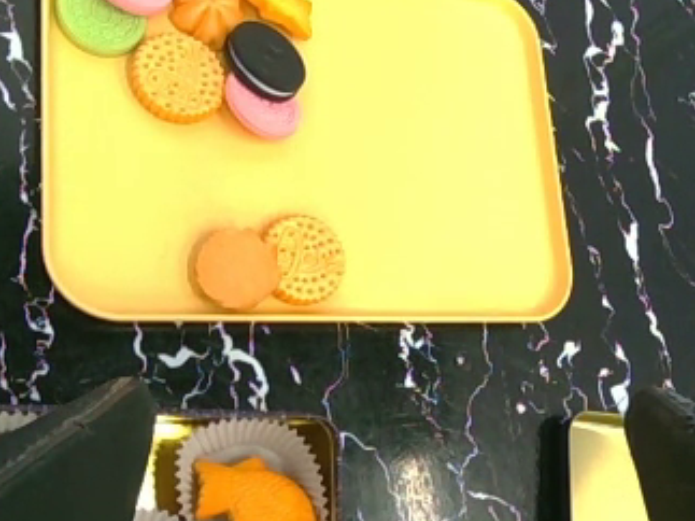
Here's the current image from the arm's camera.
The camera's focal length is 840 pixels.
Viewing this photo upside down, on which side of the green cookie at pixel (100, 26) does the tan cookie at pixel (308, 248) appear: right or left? Left.
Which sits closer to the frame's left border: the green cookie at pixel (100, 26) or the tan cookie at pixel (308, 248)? The green cookie.
